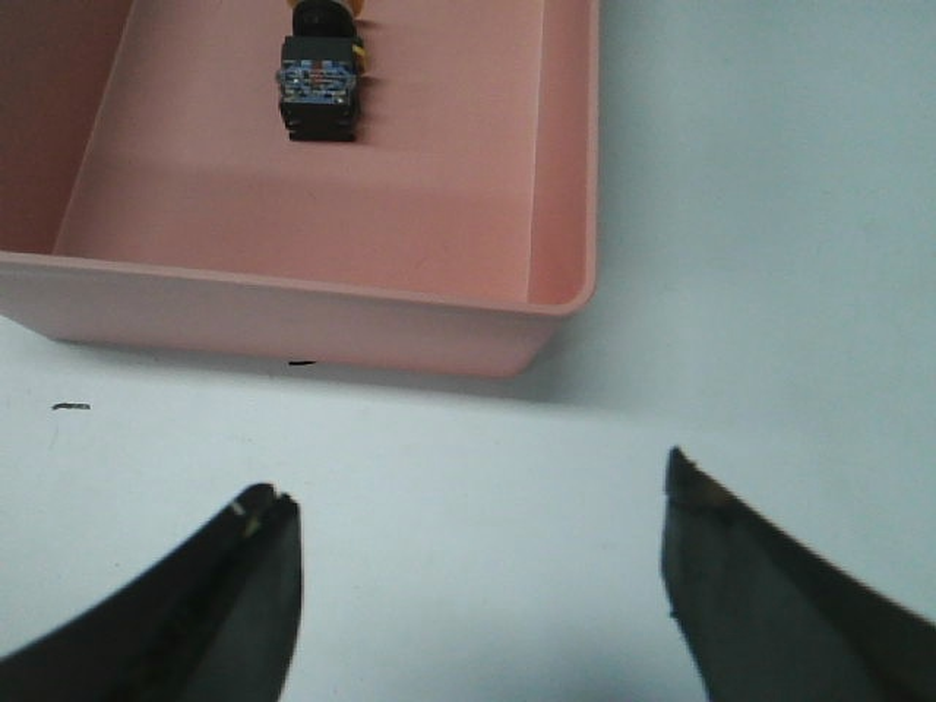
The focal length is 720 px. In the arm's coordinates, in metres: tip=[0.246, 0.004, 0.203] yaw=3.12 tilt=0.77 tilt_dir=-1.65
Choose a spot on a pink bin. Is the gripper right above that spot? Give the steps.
Pink bin: at (563, 220)
Going straight down, the gripper lands at: (454, 604)
Gap right in the image ≈ 0.041 m
Gap up in the image ≈ 0.134 m
Image right, in the arm's axes = (cos(yaw), sin(yaw)) = (cos(3.12), sin(3.12)) = (-1.000, 0.022)
Image up, in the arm's axes = (-sin(yaw), cos(yaw)) = (-0.022, -1.000)
Move = gap right · image right + gap up · image up = 0.041 · (-1.000, 0.022) + 0.134 · (-0.022, -1.000) = (-0.044, -0.133) m
New position = tip + move = (0.246, 0.004) + (-0.044, -0.133) = (0.202, -0.129) m
Distance to move = √((-0.044)² + (-0.133)²) = 0.140 m
Lined up (within 0.02 m)? 0.140 ≥ 0.02, so no
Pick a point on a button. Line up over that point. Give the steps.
Button: at (323, 76)
Going straight down, the gripper lands at: (454, 604)
Gap right in the image ≈ -0.061 m
Gap up in the image ≈ 0.232 m
Image right, in the arm's axes = (cos(yaw), sin(yaw)) = (cos(3.12), sin(3.12)) = (-1.000, 0.022)
Image up, in the arm's axes = (-sin(yaw), cos(yaw)) = (-0.022, -1.000)
Move = gap right · image right + gap up · image up = -0.061 · (-1.000, 0.022) + 0.232 · (-0.022, -1.000) = (0.056, -0.233) m
New position = tip + move = (0.246, 0.004) + (0.056, -0.233) = (0.302, -0.229) m
Distance to move = √(0.056² + (-0.233)²) = 0.240 m
Lined up before moving (within 0.02 m)? 0.240 ≥ 0.02, so no
